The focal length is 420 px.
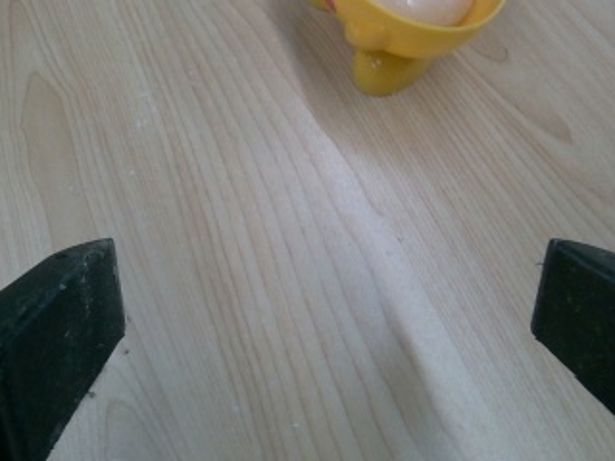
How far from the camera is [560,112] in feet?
0.65

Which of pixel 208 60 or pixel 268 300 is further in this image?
pixel 208 60

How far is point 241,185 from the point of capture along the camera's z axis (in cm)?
18.9

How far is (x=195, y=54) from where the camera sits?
215 millimetres

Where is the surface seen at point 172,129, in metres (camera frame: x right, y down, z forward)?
(-0.066, -0.049, 0.200)

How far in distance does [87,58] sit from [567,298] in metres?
0.24

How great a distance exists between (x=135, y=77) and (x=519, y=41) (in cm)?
19.6

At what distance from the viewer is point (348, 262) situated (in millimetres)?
176

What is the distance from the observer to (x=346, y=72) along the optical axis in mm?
209

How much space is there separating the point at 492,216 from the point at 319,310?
85 mm

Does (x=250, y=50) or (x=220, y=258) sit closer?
(x=220, y=258)

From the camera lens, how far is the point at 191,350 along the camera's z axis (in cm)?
16.6

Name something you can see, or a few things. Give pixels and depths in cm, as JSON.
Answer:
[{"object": "bowl", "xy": [410, 33], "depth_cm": 15.3}]

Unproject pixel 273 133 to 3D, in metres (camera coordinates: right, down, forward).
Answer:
(-0.016, -0.046, 0.198)

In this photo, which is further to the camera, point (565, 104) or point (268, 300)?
point (565, 104)

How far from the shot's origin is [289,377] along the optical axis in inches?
6.36

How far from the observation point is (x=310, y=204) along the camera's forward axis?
0.18m

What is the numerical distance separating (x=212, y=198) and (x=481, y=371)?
0.13 m
